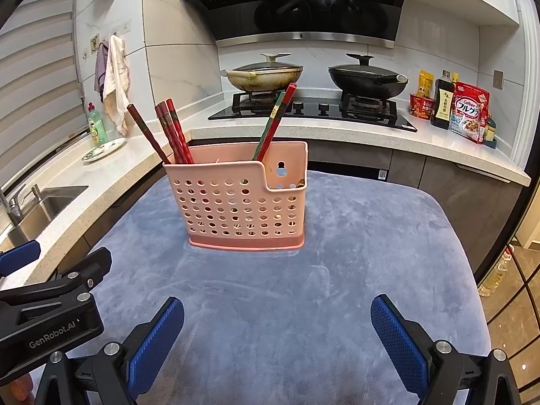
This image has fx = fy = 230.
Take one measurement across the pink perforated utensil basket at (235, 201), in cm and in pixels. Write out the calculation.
True size ≈ 15.8 cm
Edges: (235, 143), (238, 250)
Size in the image = sqrt((238 - 235)^2 + (250 - 143)^2) = 107 px
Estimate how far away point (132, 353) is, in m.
0.067
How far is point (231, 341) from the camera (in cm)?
24.4
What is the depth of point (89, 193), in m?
0.424
